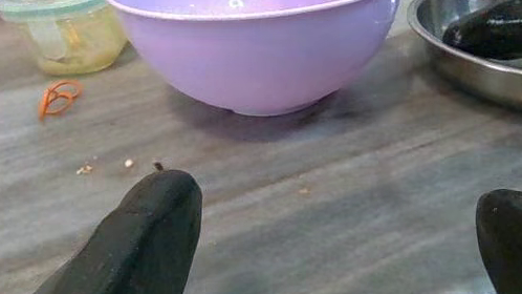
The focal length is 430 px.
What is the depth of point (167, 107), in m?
0.23
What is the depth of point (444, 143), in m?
0.19
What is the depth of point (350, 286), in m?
0.13
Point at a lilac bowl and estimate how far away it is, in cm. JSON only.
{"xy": [258, 26], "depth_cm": 14.8}
